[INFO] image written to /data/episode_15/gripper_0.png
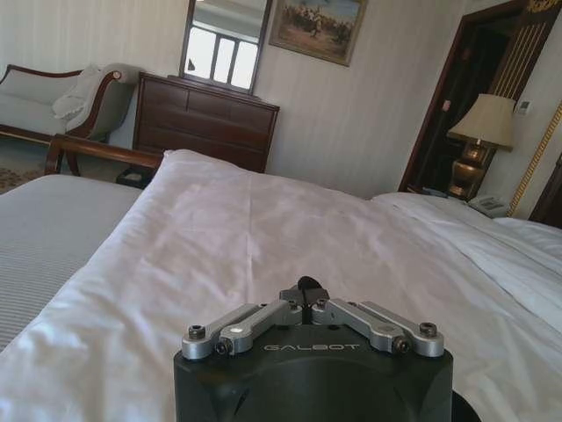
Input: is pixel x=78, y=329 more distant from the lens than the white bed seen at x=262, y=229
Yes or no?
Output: no
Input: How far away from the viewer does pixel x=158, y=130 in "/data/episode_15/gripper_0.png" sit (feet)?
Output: It's about 9.4 feet away.
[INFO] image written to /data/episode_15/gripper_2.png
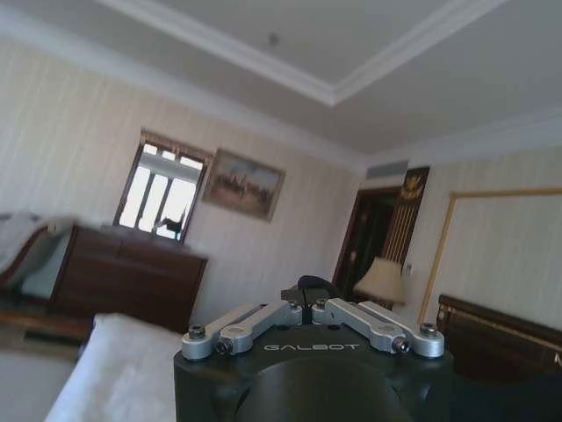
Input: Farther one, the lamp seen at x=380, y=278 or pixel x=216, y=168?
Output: The more distant is pixel x=216, y=168.
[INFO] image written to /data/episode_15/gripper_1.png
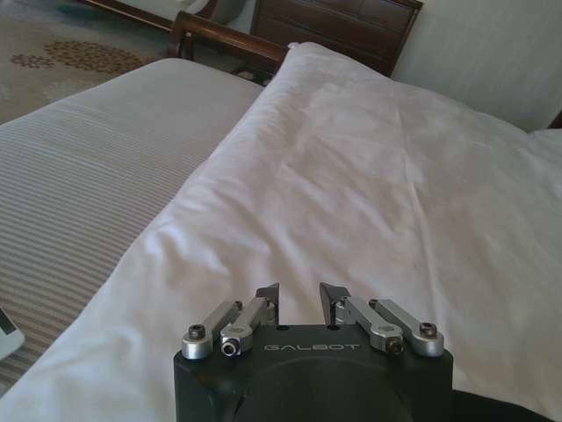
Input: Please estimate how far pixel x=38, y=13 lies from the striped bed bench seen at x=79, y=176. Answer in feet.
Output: Estimated: 9.2 feet.
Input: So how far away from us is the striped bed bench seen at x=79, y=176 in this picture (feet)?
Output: 2.1 feet.
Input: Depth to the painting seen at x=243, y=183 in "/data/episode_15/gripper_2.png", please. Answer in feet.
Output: It's 12.3 feet away.
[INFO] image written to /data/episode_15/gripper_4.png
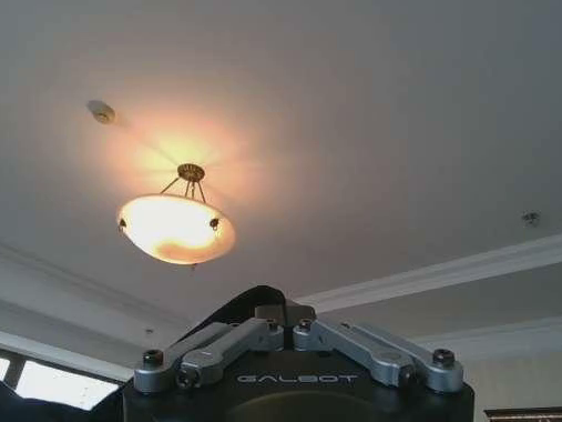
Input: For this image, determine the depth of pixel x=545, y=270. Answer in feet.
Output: Around 8.5 feet.
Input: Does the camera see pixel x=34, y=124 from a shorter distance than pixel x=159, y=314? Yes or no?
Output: yes
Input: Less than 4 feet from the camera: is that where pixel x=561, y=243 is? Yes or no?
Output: no
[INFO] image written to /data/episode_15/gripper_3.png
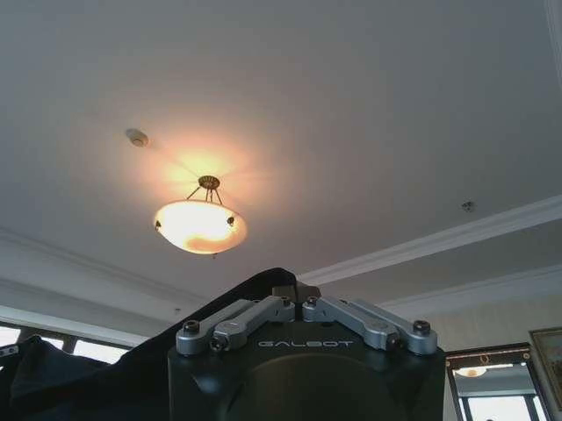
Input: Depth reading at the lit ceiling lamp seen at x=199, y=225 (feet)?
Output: The lit ceiling lamp seen at x=199, y=225 sits about 6.6 feet away.
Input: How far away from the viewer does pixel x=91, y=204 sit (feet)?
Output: I'd estimate 8.4 feet.
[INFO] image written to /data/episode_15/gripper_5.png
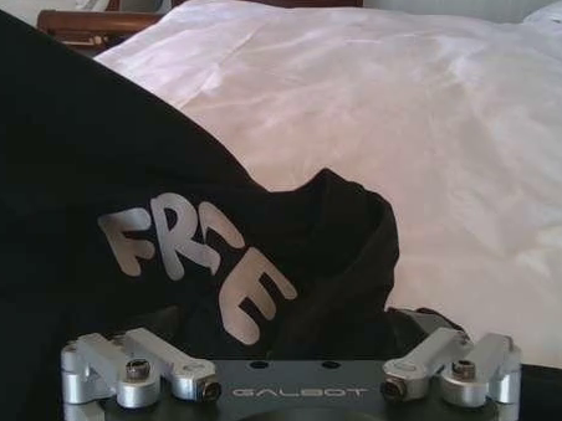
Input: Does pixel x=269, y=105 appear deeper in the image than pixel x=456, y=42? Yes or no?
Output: no
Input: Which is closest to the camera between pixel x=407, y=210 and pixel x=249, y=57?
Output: Pixel x=407, y=210 sits closer.
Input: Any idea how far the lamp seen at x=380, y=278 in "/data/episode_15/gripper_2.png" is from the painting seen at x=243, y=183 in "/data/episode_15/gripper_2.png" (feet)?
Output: Roughly 5.8 feet in a straight line.
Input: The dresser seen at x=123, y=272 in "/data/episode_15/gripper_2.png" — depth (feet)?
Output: It's roughly 9.7 feet from the lens.
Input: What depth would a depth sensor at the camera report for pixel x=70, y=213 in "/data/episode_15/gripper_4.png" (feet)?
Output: It's about 8.8 feet away.
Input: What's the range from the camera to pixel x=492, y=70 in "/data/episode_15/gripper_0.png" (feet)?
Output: It's 10.0 feet away.
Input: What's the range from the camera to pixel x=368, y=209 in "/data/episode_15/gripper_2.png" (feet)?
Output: 13.2 feet or so.
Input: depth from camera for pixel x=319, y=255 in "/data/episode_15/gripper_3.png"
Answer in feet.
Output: The depth is 10.3 feet.
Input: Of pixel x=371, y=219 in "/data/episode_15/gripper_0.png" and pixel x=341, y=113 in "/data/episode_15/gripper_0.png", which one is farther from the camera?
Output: I think pixel x=341, y=113 in "/data/episode_15/gripper_0.png".
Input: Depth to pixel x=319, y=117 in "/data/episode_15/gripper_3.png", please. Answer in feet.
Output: Looks like 5.9 feet.
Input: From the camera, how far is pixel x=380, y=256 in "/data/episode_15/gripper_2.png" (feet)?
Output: Roughly 11.8 feet from the viewpoint.
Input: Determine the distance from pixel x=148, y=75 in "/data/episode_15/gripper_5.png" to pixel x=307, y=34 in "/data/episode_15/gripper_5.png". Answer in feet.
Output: About 1.3 feet, straight-line.
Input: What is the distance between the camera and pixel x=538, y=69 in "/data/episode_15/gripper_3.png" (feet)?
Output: I'd say 5.1 feet.
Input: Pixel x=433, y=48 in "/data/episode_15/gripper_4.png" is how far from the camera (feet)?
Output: 5.1 feet from the camera.
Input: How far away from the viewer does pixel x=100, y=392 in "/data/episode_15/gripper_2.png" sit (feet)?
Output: 3.5 feet from the camera.
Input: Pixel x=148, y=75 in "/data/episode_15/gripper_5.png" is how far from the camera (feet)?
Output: Close to 2.6 feet.
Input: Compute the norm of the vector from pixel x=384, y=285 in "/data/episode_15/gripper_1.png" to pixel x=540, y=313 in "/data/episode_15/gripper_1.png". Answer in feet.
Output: Best guess: 0.7 feet.
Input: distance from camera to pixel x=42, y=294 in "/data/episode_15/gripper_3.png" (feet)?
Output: Pixel x=42, y=294 in "/data/episode_15/gripper_3.png" sits about 12.3 feet away.
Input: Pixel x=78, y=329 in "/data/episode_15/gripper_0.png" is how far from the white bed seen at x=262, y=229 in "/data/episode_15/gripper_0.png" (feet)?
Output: Close to 1.7 feet.
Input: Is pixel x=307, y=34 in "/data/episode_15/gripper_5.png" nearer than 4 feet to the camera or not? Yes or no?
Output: yes
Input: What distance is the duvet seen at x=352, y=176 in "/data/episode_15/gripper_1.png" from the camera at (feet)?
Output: About 1.8 feet from the camera.
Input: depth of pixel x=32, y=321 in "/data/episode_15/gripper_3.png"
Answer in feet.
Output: Pixel x=32, y=321 in "/data/episode_15/gripper_3.png" sits about 12.4 feet away.
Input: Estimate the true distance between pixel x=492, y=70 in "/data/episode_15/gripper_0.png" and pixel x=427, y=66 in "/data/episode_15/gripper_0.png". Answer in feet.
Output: About 1.9 feet apart.
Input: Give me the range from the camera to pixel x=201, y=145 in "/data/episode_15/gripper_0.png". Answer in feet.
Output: 9.7 feet or so.
